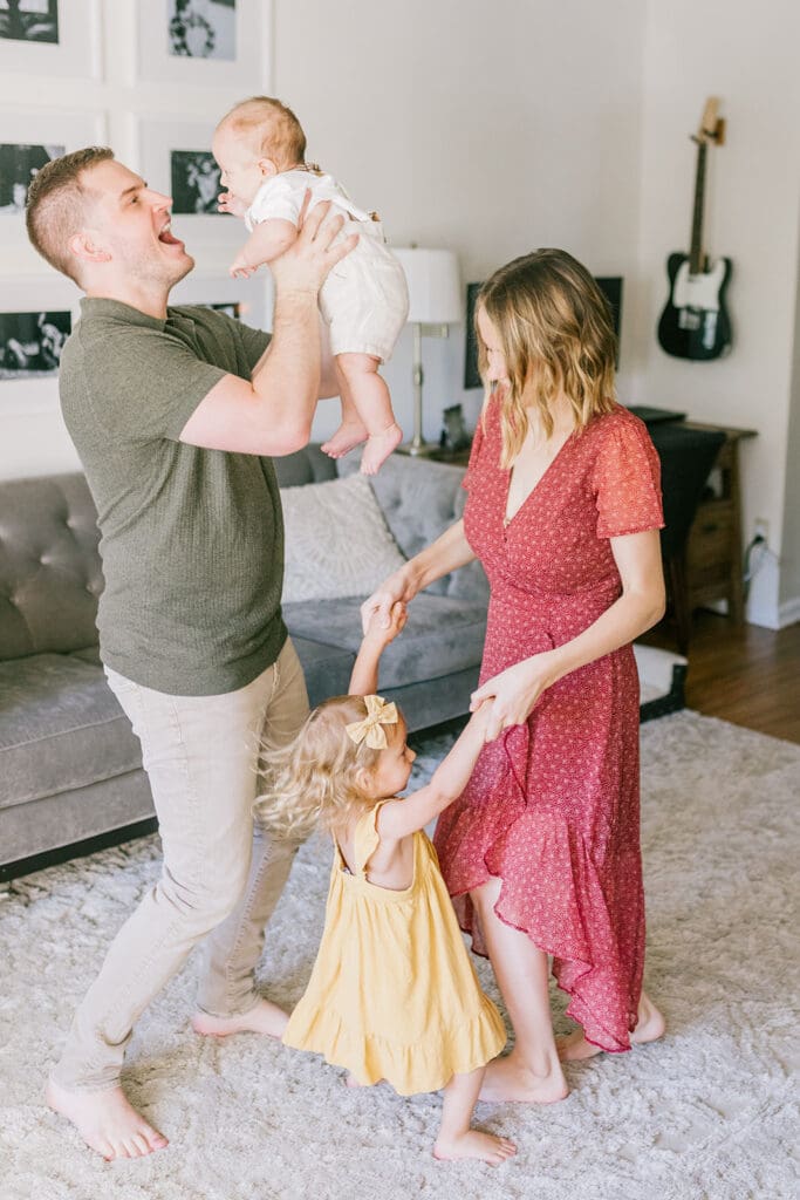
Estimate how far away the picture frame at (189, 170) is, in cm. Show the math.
Opposite edges: (142, 120), (238, 241)
True size ≈ 45.4 cm
Size in the image = √((238 - 142)² + (241 - 120)²) = 154 px
Focal length ≈ 1330 px
Distance = focal length × true size / size in the image = 1330 × 45.4 / 154 = 392.1 cm
